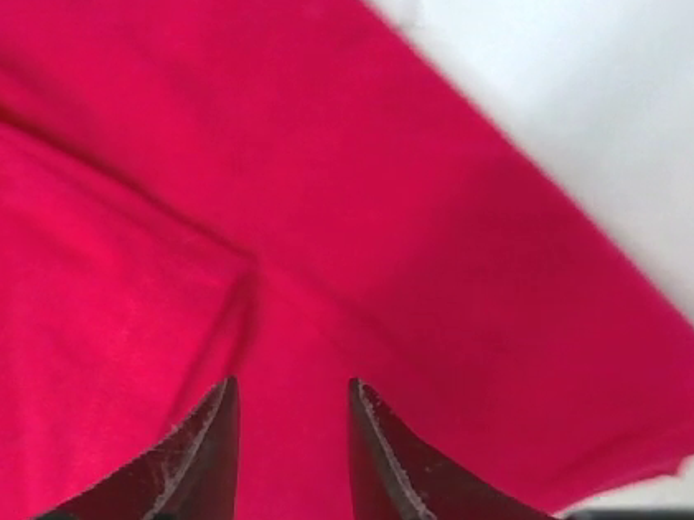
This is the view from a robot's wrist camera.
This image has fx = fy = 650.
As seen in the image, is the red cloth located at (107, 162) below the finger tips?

no

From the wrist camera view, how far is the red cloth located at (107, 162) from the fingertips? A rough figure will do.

96mm

